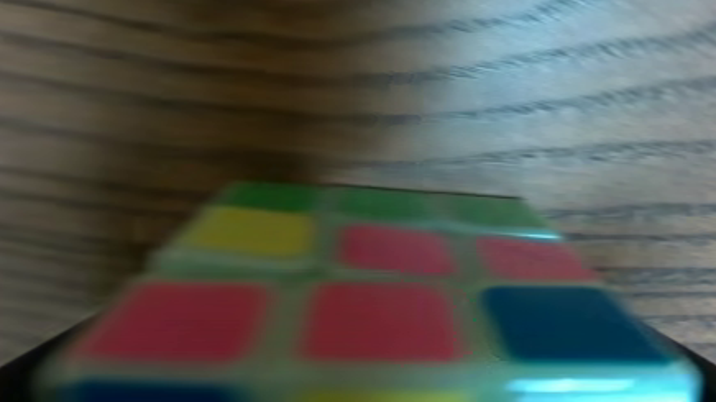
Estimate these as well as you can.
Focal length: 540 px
Operator: Is the coloured puzzle cube near [344, 314] inside 0.9 inches of the manipulator's finger tips? Return a boolean.
Robot: false
